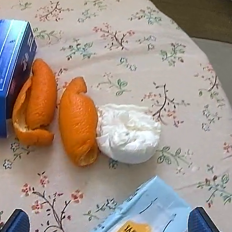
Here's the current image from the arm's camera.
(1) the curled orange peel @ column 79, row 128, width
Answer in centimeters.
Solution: Just about 3.5 centimetres.
